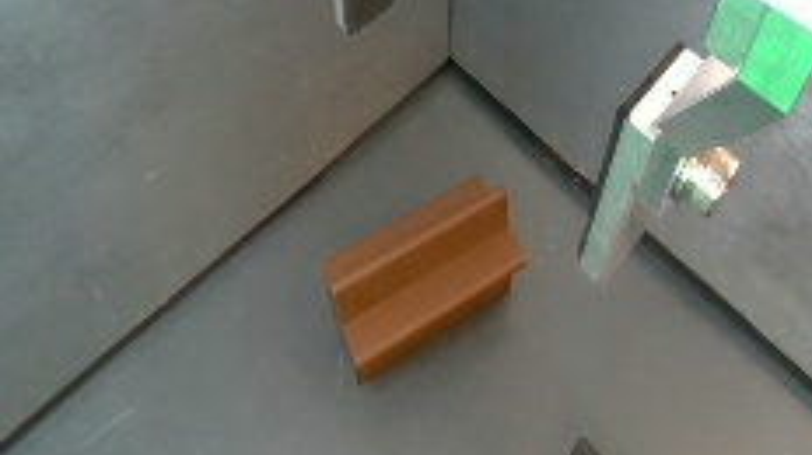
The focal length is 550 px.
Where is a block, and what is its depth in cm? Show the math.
Position in the image: (407, 285)
Opposite edges: (339, 324), (508, 230)
Size in pixels = √((508 - 339)² + (324 - 230)²) = 193 px
True size ≈ 9.9 cm
Depth = focal length · true size / size in pixels = 550 · 9.9 / 193 = 28.2 cm
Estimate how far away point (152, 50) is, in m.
0.305
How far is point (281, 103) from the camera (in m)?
0.344
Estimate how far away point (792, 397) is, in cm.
29.8
